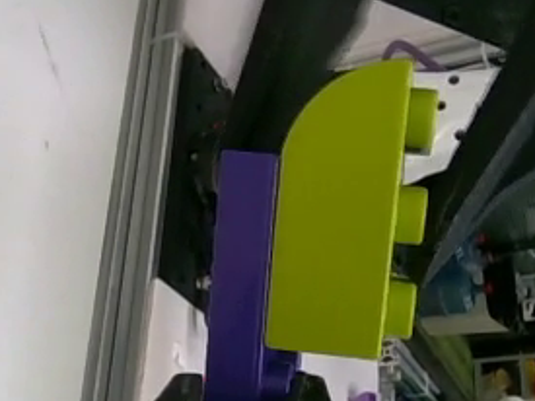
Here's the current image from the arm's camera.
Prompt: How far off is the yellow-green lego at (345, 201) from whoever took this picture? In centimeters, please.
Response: Looks like 12.3 cm.

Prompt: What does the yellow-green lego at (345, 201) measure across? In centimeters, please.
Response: Approximately 2.4 cm.

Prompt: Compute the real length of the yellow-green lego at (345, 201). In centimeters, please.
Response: It measures roughly 4.6 cm.

